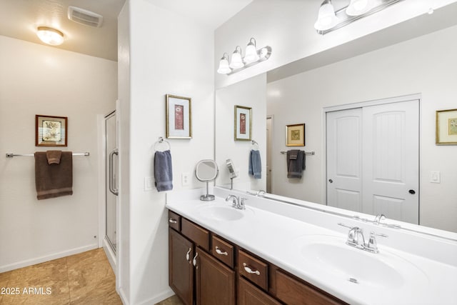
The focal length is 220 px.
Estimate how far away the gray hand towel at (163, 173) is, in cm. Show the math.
Endpoints: (162, 150), (163, 191)
Physical span ≈ 34.3 cm
Span in the image = sqrt((163 - 162)^2 + (191 - 150)^2) = 41 px
Distance = focal length * physical span / span in the image = 220 * 34.3 / 41 = 184.0 cm
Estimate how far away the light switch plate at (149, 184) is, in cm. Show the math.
Endpoints: (149, 176), (149, 191)
Physical span ≈ 12.4 cm
Span in the image = 191 - 176 = 15 px
Distance = focal length * physical span / span in the image = 220 * 12.4 / 15 = 181.9 cm
